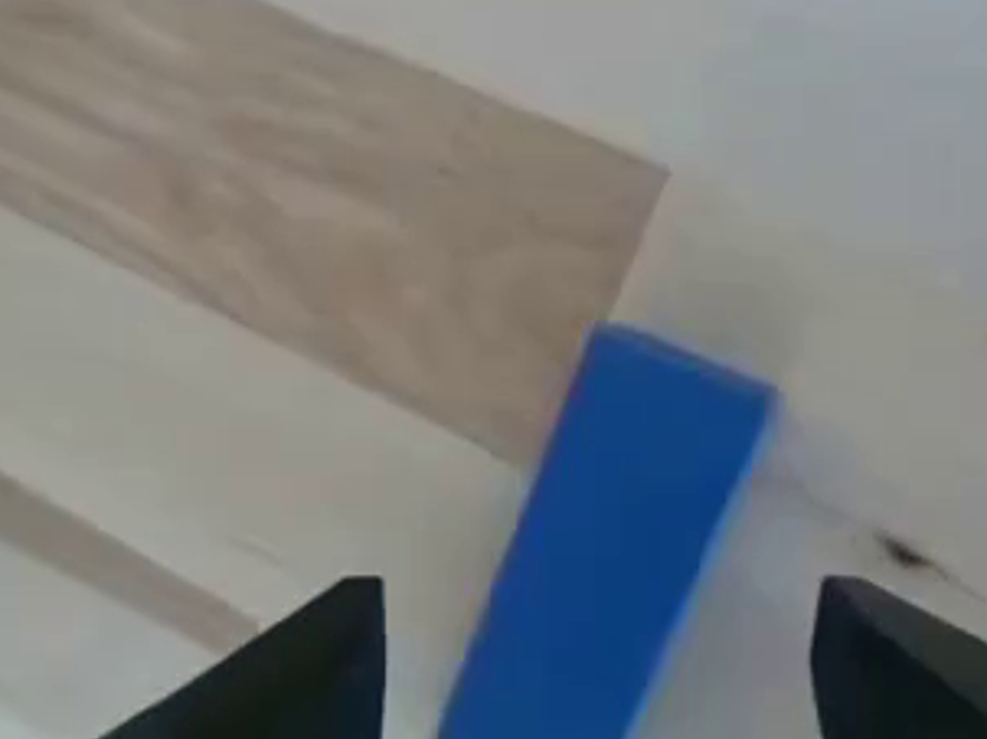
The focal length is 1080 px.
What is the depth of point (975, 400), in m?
0.130
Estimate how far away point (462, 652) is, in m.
0.160
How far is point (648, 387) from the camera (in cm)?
13.0
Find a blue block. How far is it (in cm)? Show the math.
Pixel: (661, 423)
Opposite edges: (500, 569), (669, 641)
Size in the image = √((669 - 500)² + (641 - 569)²) = 184 px
Actual size ≈ 2.3 cm
Distance from the camera = focal length · actual size / size in the image = 1080 · 2.3 / 184 = 13.5 cm
